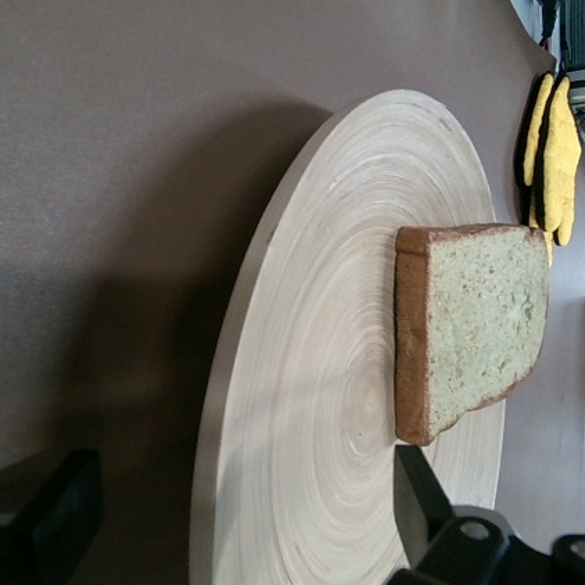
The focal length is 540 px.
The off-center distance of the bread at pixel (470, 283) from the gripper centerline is 11.4 centimeters right.
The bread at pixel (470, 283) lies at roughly 29.7 centimeters from the camera.
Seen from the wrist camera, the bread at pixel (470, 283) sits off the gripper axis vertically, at 3.6 centimeters up.
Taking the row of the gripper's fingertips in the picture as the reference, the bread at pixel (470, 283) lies above it.
